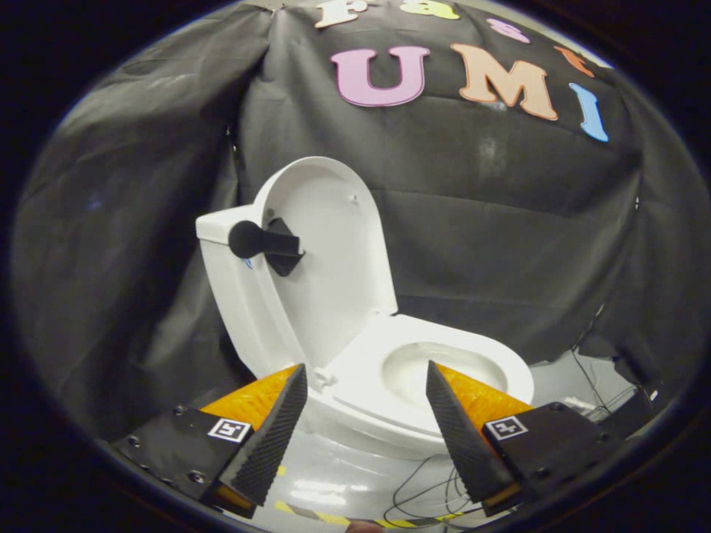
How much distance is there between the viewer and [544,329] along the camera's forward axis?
28.19 inches

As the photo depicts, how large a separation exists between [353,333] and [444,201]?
49.3 cm

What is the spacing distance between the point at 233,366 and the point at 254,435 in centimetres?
62.1

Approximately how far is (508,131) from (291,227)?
68.8 cm

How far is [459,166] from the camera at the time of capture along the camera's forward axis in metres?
0.604

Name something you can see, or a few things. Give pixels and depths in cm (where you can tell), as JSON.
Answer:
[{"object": "seat", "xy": [366, 377], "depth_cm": 39.8}, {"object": "yellow-and-black striped tape", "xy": [322, 516]}, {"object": "dark lever-like fitting", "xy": [262, 243]}, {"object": "toilet lid", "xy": [329, 252], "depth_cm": 47.6}, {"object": "open bowl", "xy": [425, 370]}, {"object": "tank", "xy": [221, 229], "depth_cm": 31.8}]

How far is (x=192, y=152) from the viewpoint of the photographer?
48.7 centimetres

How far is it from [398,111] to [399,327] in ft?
2.252

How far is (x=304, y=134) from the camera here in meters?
0.646

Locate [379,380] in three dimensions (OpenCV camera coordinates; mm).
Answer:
(41, 235, 390)

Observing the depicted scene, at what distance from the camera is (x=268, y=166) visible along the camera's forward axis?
697 mm

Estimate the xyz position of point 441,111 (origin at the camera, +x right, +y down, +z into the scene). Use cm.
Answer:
(23.8, -52.4, 53.4)

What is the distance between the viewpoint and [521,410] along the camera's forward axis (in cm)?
7.1

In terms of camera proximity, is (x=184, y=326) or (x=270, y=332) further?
(x=184, y=326)

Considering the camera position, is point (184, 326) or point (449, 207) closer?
point (184, 326)

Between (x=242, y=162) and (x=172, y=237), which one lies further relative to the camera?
(x=242, y=162)

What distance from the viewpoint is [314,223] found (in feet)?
1.411

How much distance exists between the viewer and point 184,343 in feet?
1.510
